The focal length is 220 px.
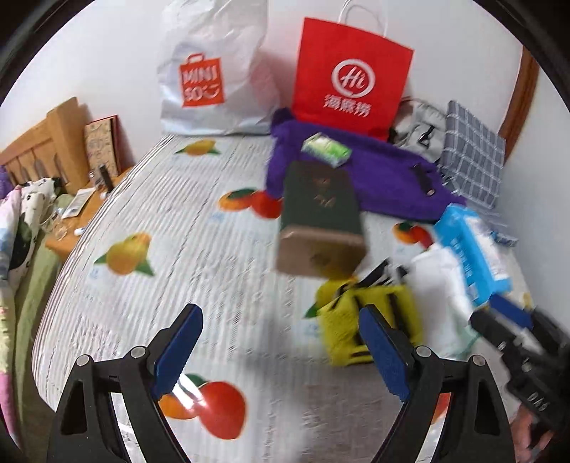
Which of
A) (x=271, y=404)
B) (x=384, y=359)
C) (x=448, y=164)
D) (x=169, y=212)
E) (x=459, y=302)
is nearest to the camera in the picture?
(x=384, y=359)

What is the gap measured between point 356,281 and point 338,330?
0.256 ft

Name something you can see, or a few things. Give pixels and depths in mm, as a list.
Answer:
- yellow-and-black pouch (341,325): 171 mm
- bed sheet (214,249): 233 mm

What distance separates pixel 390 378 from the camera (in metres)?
0.069

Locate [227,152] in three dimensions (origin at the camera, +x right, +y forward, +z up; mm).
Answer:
(-96, 353, 166)

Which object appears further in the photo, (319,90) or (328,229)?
(319,90)

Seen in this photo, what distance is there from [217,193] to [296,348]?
221mm

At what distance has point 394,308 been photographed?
0.627ft

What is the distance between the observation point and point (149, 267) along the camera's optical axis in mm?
206

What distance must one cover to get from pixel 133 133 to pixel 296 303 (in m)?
0.726

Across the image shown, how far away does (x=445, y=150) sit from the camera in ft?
1.136

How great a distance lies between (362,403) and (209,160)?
0.392 meters

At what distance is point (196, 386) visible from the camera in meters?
0.146

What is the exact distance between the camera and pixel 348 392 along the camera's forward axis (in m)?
0.157

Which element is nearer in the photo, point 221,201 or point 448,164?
point 221,201

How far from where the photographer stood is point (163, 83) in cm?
29.2

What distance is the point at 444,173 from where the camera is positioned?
1.187ft

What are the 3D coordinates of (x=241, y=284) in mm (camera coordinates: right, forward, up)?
(-40, 212, -37)
